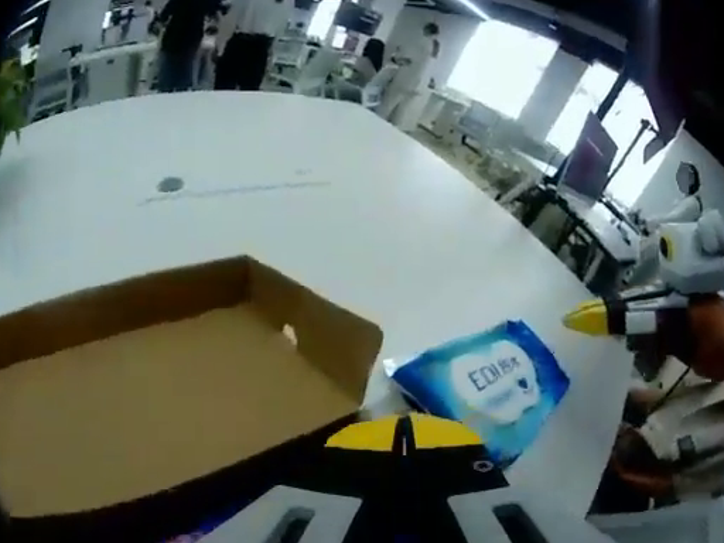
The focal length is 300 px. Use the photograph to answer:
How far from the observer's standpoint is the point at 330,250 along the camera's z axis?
0.348 metres

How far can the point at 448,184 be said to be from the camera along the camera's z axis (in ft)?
2.165

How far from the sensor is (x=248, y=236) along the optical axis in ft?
1.056

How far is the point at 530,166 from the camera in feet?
6.244

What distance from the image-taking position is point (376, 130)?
2.627ft

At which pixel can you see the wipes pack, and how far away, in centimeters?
[487,378], 22.5 centimeters

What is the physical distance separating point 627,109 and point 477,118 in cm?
239.1

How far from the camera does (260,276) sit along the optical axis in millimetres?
218

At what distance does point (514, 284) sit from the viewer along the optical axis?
16.89 inches

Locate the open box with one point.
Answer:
[154,385]

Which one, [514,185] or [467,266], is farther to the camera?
[514,185]

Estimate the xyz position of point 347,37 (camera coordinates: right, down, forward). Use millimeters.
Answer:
(-298, -2773, 2753)

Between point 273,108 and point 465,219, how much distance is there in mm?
582

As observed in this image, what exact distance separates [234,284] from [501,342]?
0.253 m

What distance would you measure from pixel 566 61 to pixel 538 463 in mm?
5281

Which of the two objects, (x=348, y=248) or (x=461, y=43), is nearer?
(x=348, y=248)

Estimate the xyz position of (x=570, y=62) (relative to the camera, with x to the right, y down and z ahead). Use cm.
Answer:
(301.6, -332.3, 289.5)

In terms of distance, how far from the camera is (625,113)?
2.467 metres

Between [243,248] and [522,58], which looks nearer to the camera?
[243,248]
